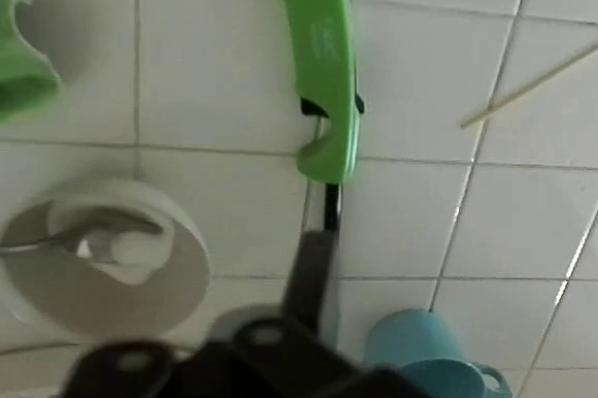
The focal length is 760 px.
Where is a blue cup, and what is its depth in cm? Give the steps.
Pixel: (412, 345)
Endpoints: (375, 325), (509, 397)
Size in the image = √((509 − 375)² + (397 − 325)²) = 152 px
Physical size ≈ 11.8 cm
Depth = focal length × physical size / size in the image = 760 × 11.8 / 152 = 59.0 cm
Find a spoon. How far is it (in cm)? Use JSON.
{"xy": [88, 237], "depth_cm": 47.7}
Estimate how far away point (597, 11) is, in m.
0.48
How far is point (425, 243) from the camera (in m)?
0.56
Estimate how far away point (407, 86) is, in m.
0.48
